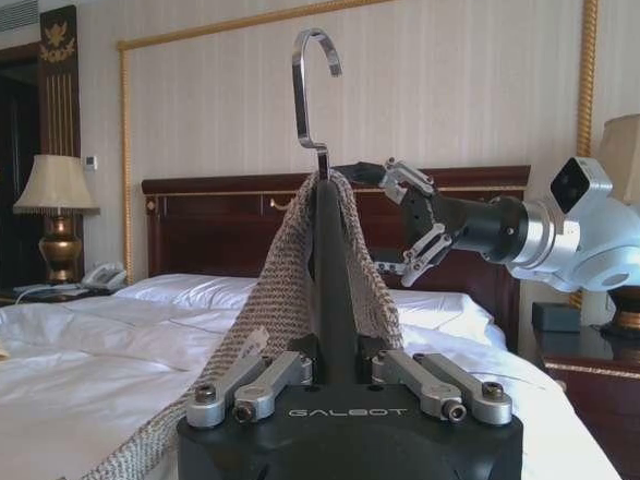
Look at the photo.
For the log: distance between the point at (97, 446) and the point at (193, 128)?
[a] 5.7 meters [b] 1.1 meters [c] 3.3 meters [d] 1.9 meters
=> d
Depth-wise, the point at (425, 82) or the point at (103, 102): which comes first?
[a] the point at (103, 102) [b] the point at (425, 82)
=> b
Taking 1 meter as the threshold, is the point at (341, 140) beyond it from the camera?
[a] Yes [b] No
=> a
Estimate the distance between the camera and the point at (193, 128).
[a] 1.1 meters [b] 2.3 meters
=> b
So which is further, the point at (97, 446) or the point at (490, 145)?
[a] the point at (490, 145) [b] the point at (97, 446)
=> a
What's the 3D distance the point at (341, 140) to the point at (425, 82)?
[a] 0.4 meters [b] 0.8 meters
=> a
